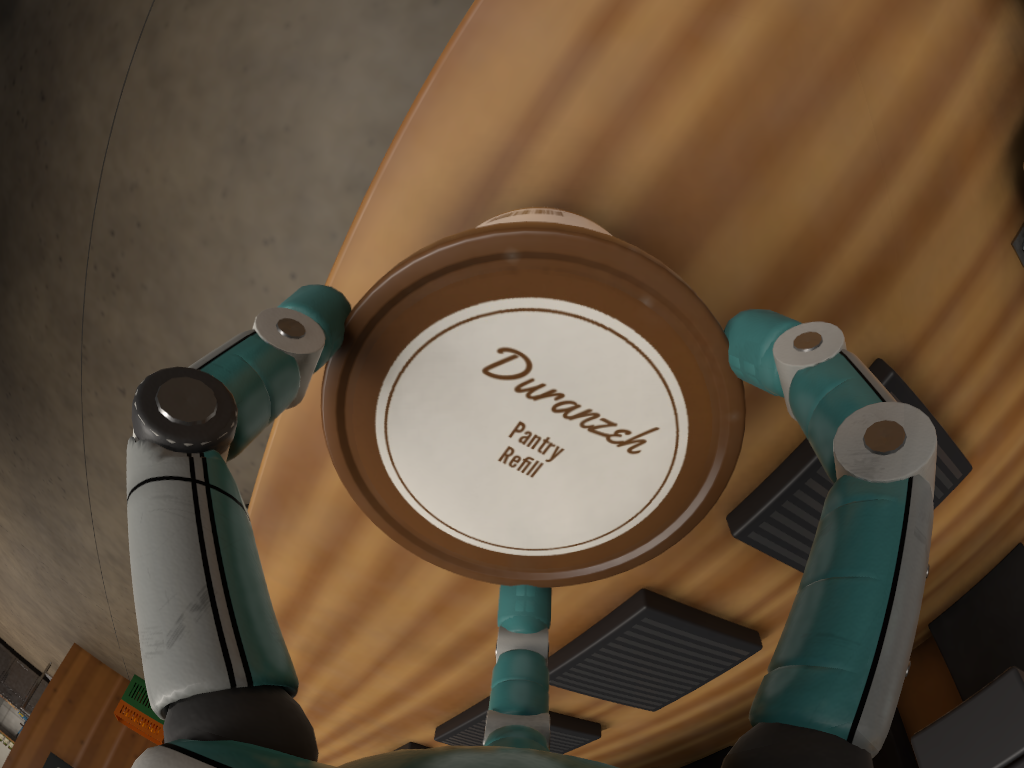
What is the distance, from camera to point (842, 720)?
0.04 metres

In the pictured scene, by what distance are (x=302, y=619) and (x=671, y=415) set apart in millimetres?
423

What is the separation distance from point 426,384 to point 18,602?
6.38 meters

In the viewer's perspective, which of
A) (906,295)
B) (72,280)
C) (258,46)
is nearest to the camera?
(906,295)

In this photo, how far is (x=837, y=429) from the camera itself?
0.232 feet

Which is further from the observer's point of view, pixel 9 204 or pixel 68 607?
pixel 68 607

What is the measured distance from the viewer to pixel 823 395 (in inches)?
3.07

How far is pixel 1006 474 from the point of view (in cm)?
26.8

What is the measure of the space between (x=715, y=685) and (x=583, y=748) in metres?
0.22

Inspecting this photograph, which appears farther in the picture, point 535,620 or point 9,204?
point 9,204

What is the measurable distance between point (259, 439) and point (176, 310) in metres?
0.49

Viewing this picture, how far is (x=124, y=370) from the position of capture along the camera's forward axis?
1.39 metres

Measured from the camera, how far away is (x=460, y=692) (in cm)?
44.4

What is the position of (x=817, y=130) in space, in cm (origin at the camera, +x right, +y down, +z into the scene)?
(14.4, -11.9, 18.4)

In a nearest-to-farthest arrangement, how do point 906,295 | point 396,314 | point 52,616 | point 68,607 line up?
point 396,314
point 906,295
point 68,607
point 52,616

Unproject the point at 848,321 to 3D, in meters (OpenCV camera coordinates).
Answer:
(0.183, -0.034, 0.228)

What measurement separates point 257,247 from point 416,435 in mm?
1264

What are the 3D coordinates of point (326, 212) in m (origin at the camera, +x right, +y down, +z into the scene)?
(-0.449, -0.415, 1.105)

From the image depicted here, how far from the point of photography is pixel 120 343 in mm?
1338

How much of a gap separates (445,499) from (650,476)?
0.06m

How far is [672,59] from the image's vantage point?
0.18 metres

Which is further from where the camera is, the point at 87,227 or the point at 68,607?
the point at 68,607

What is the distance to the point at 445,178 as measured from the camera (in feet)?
0.70
